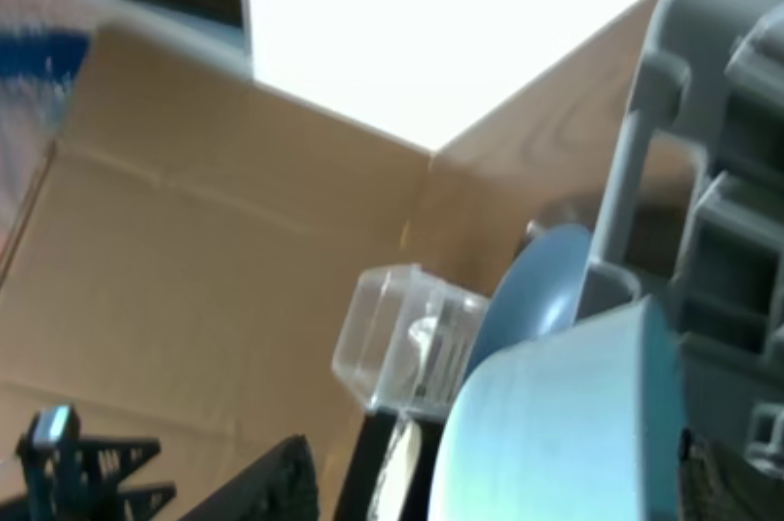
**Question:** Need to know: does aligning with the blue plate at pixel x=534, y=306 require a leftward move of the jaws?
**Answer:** no

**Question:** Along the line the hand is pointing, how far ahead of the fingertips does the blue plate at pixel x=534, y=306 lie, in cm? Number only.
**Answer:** 34

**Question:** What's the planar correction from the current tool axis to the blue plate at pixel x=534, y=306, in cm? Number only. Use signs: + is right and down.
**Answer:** 4, 16

